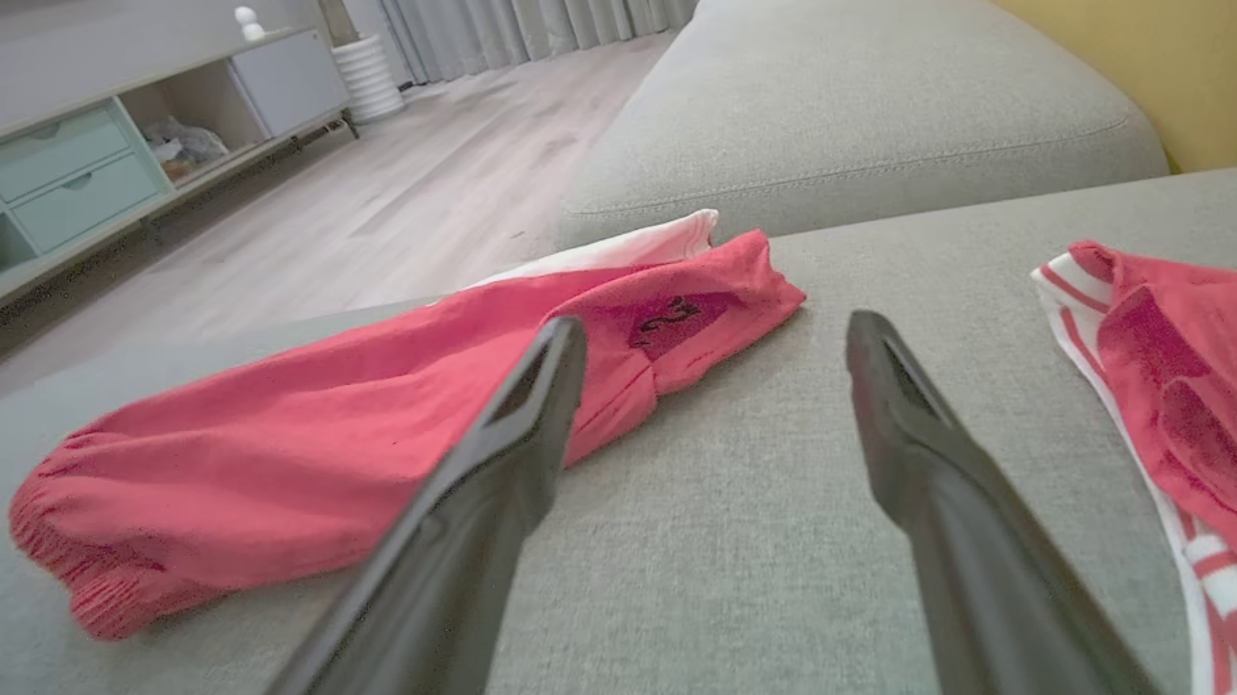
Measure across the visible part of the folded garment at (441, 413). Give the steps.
Actual span ≈ 29.5 cm
Edge pixels: (29, 558), (797, 289)
Span in pixels = sqrt((797 - 29)^2 + (558 - 289)^2) = 814 px
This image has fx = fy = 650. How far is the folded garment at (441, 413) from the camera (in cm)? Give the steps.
Distance from the camera = focal length * actual span / span in pixels = 650 * 29.5 / 814 = 23.6 cm
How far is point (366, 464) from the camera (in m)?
0.206
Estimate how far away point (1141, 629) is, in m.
0.152
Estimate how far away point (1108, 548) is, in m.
0.170
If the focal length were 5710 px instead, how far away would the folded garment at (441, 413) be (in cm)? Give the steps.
Distance from the camera = focal length * actual span / span in pixels = 5710 * 29.5 / 814 = 206.9 cm
